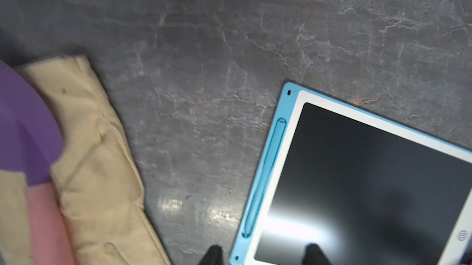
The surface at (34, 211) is 1.8 centimeters above the table.
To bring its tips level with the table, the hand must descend 12.3 centimeters.
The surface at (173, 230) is 0.0 centimeters above the table.
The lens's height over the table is 20.8 centimeters.
